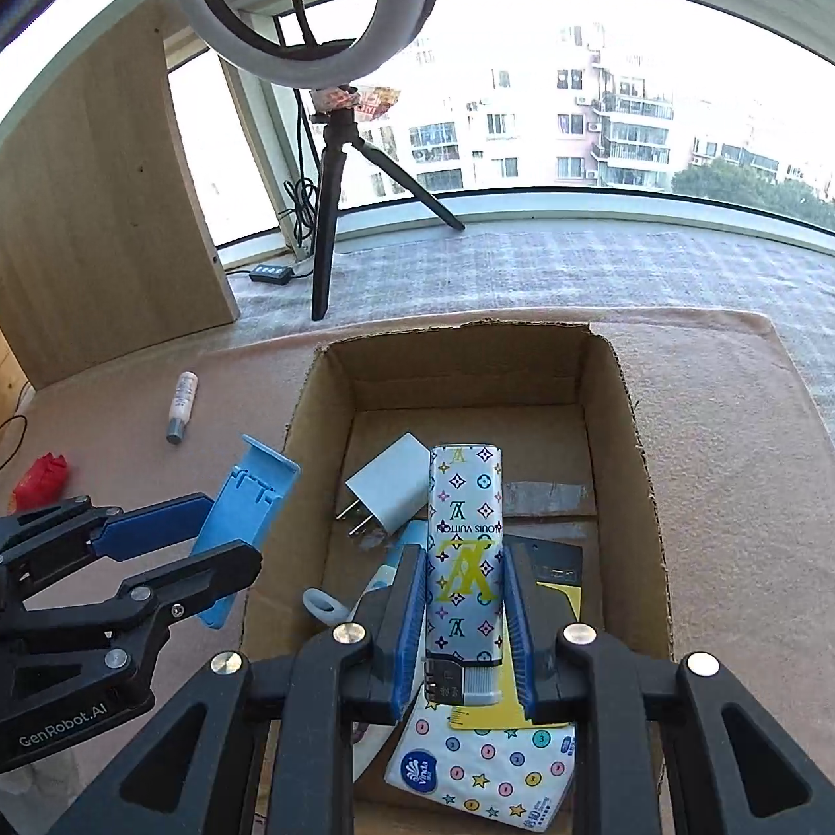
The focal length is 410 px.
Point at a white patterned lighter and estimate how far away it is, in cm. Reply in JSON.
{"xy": [465, 555], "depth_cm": 11.7}
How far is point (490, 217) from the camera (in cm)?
41.8
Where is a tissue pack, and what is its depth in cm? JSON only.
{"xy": [495, 766], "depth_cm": 13.1}
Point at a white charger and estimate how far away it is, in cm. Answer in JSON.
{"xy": [389, 491], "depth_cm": 21.0}
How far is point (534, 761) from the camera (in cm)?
13.1
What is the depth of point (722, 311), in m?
0.30
